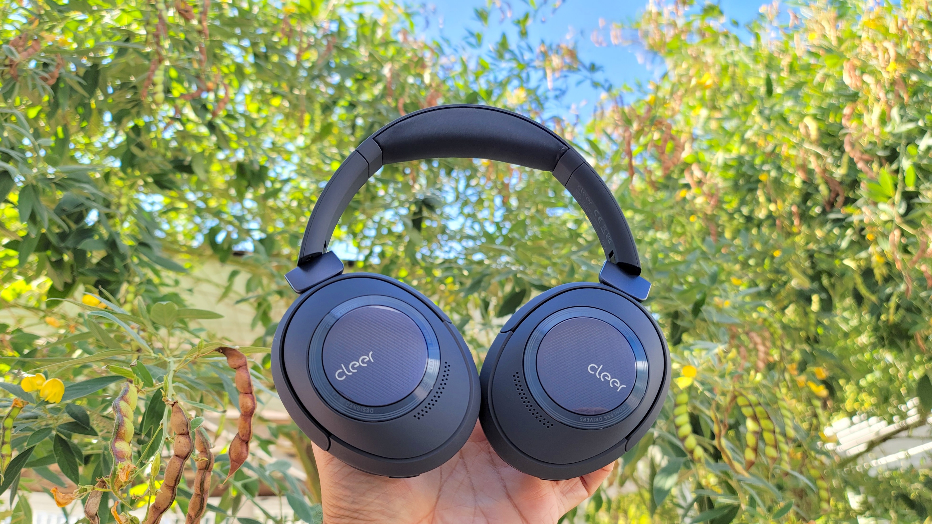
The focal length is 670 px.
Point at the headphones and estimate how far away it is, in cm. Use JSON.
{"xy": [422, 358], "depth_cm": 30.4}
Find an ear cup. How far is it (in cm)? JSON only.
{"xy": [376, 375], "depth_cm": 29.6}
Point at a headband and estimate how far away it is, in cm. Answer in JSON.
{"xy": [476, 143], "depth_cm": 36.8}
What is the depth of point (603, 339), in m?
0.316
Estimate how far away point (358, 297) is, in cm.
31.2
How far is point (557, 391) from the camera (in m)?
0.309
